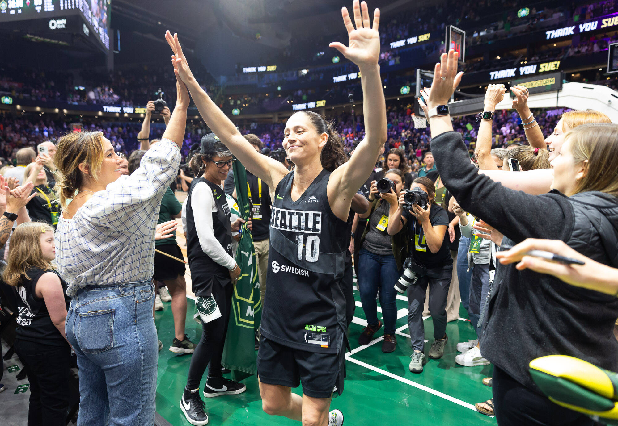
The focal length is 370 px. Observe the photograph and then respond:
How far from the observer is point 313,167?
2.02 meters

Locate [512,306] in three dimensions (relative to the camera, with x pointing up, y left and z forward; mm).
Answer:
(-308, -670, 1220)

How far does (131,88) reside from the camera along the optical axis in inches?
1197

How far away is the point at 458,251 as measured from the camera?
14.3 feet

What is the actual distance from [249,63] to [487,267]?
115ft

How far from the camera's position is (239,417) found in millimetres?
2758

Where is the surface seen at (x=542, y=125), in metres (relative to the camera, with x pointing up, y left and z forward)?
(4.00, -10.72, 16.95)

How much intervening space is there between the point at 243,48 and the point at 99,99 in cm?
1328

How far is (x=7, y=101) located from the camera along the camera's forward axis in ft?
73.4

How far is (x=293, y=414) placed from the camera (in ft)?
6.88

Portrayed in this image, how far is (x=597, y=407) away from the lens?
90 cm

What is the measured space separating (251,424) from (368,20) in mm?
2689

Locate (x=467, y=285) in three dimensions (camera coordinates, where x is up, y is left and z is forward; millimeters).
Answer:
(-785, -1714, 3986)

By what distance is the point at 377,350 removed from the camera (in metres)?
3.84

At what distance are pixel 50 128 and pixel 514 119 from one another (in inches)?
1140

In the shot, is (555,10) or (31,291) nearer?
(31,291)

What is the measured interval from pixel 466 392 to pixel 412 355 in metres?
0.58

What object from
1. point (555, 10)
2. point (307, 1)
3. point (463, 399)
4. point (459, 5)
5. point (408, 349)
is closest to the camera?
point (463, 399)

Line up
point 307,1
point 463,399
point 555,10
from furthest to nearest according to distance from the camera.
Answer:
point 307,1, point 555,10, point 463,399

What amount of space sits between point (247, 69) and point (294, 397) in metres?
34.1

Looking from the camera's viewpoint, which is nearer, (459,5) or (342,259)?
(342,259)

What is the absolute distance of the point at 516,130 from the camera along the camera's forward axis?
16594 millimetres

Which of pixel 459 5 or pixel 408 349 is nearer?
pixel 408 349
